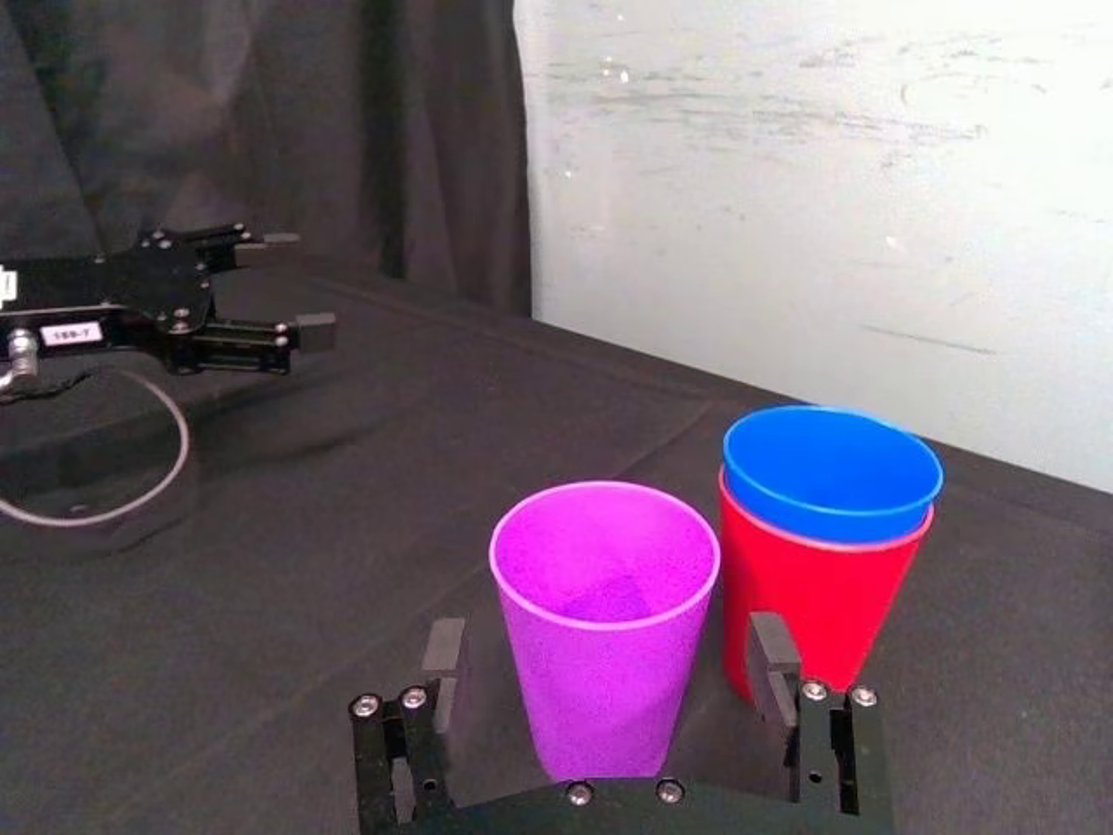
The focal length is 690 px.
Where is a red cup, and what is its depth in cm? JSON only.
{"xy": [832, 590], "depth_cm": 20.0}
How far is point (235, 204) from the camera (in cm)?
74.7
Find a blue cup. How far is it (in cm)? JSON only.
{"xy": [828, 474], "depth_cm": 24.6}
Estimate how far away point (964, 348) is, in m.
0.64
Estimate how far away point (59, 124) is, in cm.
62.4
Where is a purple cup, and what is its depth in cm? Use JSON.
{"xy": [604, 566], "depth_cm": 23.0}
